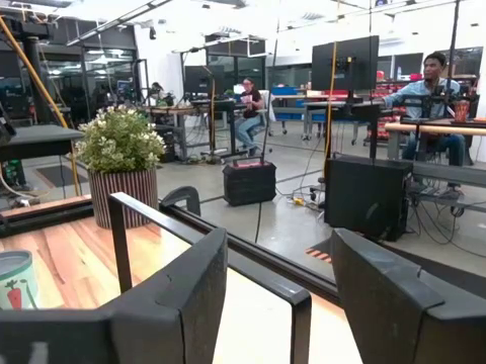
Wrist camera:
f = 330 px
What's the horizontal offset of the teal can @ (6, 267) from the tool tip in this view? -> Left: 11.2 in
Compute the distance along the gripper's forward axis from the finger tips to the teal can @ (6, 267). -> Around 8.2 in
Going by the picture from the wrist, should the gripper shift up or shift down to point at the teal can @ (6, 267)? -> Down
